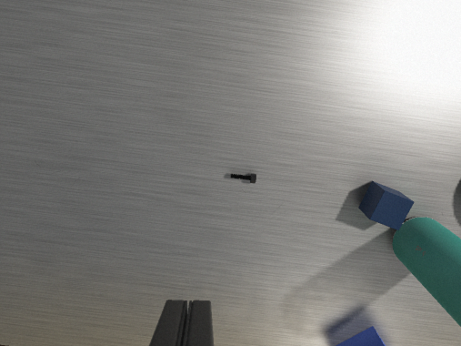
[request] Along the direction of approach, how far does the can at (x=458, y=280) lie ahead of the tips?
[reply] 6.1 in
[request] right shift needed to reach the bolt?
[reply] Yes
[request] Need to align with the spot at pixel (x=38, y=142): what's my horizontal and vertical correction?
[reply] 6.6 in left, then 0.6 in up
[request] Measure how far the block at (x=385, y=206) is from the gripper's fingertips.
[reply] 11.0 in
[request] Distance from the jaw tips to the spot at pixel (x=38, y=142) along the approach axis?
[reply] 10.0 in
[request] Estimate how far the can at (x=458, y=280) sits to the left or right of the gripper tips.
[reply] 7.3 in right
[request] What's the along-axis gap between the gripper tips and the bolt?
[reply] 9.8 in
